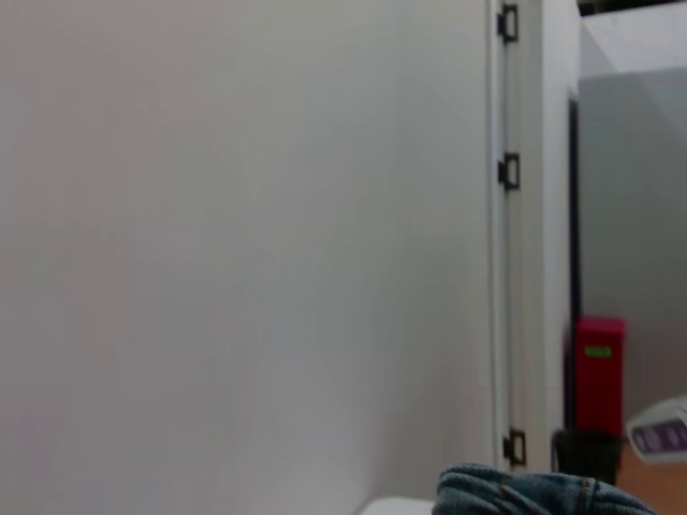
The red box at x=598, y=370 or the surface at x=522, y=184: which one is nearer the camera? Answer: surface at x=522, y=184
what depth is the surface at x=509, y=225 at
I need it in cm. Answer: 221.6
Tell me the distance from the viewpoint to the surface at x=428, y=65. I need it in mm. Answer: 941
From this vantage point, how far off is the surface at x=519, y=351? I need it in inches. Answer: 93.3
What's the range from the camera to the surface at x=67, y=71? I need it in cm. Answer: 34.1
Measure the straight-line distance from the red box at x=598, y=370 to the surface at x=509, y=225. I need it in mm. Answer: 1322
